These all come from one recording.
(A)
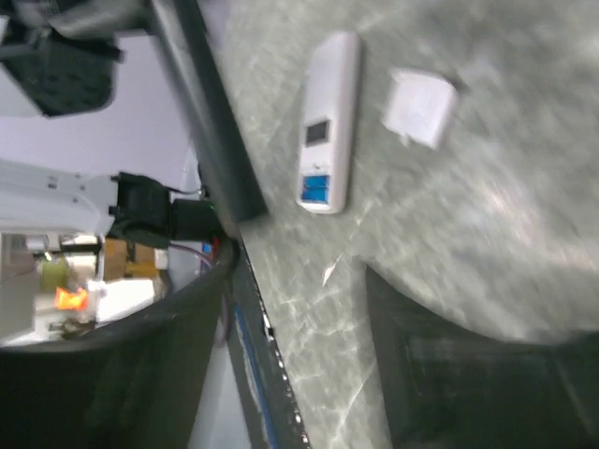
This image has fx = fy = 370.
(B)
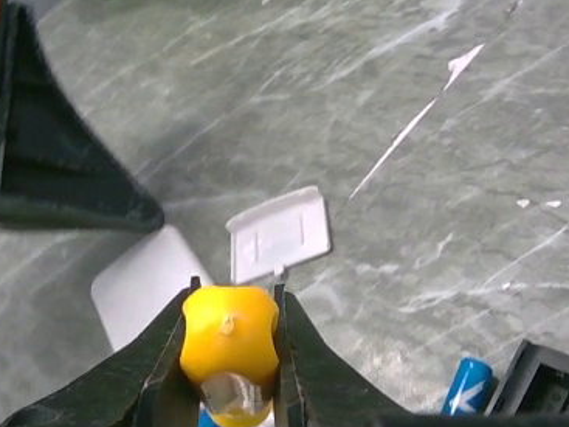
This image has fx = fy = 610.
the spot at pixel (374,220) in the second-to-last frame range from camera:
24.6 cm
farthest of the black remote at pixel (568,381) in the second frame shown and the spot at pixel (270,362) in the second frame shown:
The black remote at pixel (568,381) in the second frame shown
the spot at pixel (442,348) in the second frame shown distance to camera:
21.4 cm
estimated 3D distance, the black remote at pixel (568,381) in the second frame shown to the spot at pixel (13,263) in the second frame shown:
32.8 cm
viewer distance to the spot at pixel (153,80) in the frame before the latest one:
66.9 cm
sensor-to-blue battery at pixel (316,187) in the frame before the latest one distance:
28.6 cm
